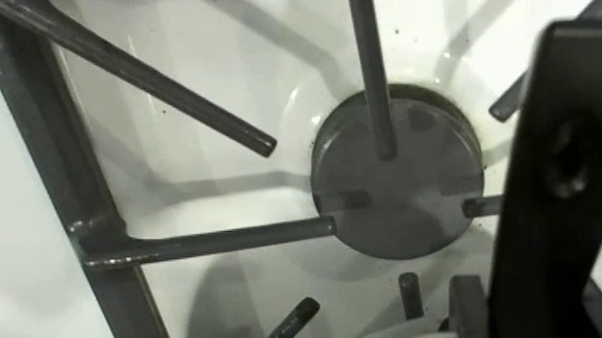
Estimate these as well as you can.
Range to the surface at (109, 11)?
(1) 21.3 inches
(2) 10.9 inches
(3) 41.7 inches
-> 2
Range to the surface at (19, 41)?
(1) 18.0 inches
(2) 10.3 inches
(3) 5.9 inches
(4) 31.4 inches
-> 2
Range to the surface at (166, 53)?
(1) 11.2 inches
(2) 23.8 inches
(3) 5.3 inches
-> 1
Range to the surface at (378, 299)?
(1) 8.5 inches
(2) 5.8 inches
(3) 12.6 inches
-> 3
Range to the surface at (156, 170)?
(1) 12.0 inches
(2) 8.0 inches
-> 1
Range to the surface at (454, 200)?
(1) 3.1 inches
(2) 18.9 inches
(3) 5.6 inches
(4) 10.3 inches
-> 4
